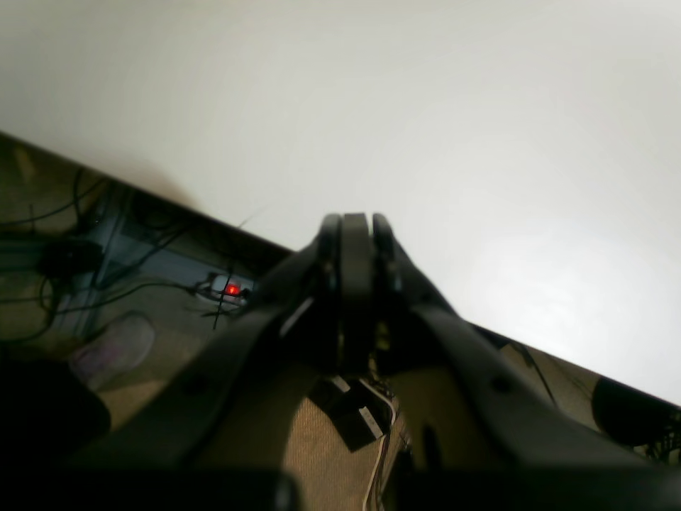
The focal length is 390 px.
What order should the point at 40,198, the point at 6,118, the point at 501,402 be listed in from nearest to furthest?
the point at 501,402
the point at 6,118
the point at 40,198

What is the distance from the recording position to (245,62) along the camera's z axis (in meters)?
0.183

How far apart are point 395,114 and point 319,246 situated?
11.5 cm

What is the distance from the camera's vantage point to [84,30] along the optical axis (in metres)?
0.177

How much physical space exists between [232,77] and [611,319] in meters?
0.224

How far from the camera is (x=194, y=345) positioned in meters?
0.847

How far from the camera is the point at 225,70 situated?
7.17 inches

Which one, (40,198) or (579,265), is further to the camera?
(40,198)

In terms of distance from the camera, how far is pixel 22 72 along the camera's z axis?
173mm

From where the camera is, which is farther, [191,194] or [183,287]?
[183,287]

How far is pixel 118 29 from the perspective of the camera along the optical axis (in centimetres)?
17.9

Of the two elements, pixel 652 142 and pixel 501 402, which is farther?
pixel 652 142

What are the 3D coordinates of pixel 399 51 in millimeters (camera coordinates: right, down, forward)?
(29, -100, 189)

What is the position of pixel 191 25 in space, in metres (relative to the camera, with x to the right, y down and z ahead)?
(-0.069, -0.107, 0.182)

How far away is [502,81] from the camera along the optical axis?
0.193 m

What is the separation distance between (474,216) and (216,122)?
0.431ft

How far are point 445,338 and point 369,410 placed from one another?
0.900 metres

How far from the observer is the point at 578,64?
197mm

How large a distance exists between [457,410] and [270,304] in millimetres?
43

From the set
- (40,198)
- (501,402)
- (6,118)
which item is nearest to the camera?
(501,402)

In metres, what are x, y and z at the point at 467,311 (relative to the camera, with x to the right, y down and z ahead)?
(0.063, 0.028, 0.189)

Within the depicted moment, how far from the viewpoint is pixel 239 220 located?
17.9 centimetres

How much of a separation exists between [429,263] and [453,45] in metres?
0.110
